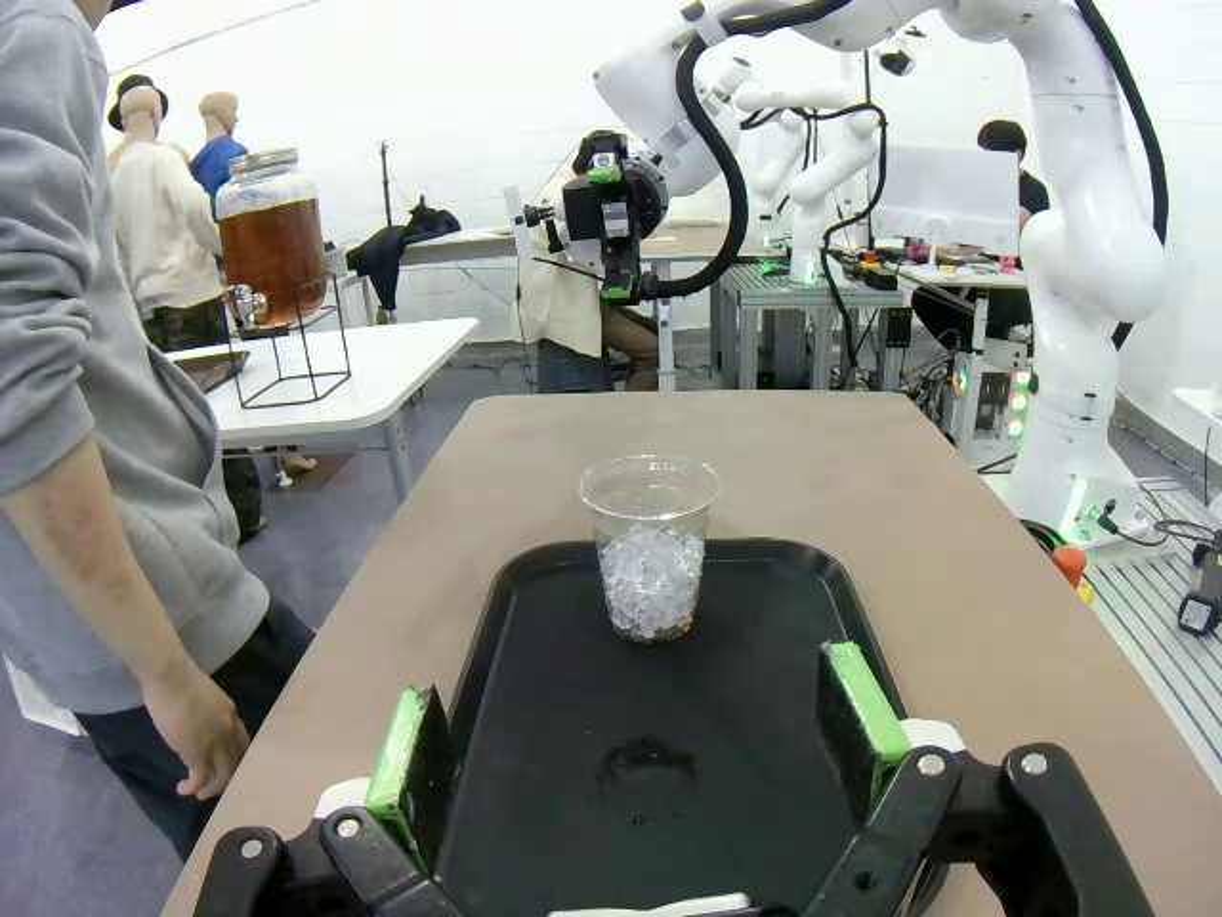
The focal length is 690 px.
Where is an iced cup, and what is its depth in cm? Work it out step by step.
Location: (655, 600)
Endpoints: (642, 455), (685, 634)
Span in pixels = √((685 − 642)² + (634 − 455)²) = 184 px
Actual span ≈ 12.5 cm
Depth = focal length × actual span ÷ span in pixels = 690 × 12.5 ÷ 184 = 46.9 cm
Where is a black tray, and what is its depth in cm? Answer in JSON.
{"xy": [638, 774], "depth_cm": 35.6}
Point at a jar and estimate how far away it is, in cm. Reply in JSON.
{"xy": [270, 201], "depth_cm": 83.5}
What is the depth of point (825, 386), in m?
2.248
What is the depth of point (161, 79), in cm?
333.1
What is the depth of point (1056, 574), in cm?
49.5
